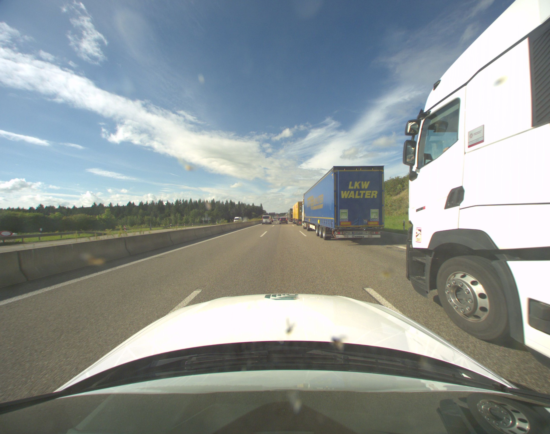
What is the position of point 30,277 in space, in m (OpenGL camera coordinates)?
(-6.56, -1.61, -5.43)

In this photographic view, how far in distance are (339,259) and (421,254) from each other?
366cm

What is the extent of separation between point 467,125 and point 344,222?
7.98 meters

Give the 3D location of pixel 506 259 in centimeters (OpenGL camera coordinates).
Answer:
(246, -46, -222)

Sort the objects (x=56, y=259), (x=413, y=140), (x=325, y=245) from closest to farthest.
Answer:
1. (x=413, y=140)
2. (x=56, y=259)
3. (x=325, y=245)

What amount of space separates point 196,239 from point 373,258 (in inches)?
504

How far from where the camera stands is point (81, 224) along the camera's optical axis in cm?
4134

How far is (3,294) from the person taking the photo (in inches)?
179

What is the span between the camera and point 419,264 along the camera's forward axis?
359cm

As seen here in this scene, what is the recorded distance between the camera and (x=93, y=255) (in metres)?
7.35

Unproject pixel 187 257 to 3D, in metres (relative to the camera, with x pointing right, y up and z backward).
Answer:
(-3.66, -1.67, -8.28)

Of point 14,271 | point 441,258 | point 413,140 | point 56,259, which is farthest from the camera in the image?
point 56,259

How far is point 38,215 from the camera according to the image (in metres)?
36.7

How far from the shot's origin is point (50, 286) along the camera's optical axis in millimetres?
5018

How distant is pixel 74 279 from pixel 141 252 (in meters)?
4.29

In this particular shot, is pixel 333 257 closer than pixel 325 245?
Yes

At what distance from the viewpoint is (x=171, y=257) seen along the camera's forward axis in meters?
8.45

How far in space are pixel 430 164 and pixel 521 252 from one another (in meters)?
1.57

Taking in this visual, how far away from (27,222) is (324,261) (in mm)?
51271

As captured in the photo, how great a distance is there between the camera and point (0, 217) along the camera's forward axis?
32.8 meters

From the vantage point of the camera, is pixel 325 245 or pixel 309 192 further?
pixel 309 192

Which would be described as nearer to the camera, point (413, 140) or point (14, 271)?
point (413, 140)

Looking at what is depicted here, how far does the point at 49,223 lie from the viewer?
37380mm
